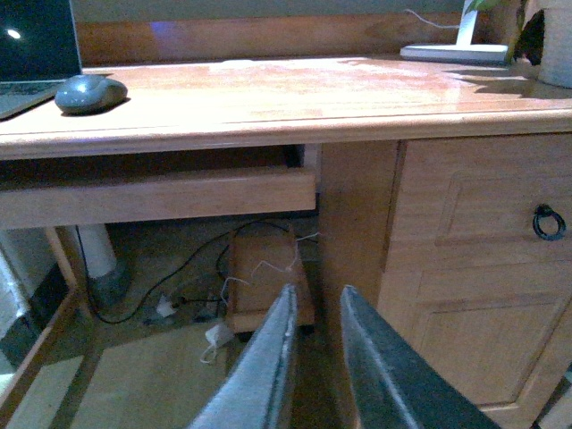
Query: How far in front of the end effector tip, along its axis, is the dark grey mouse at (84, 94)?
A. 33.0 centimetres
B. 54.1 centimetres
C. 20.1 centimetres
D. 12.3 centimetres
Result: A
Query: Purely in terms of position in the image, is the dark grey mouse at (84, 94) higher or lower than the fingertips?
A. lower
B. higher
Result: B
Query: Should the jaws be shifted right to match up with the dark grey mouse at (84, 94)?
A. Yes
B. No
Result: B
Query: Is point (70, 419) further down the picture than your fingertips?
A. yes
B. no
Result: A
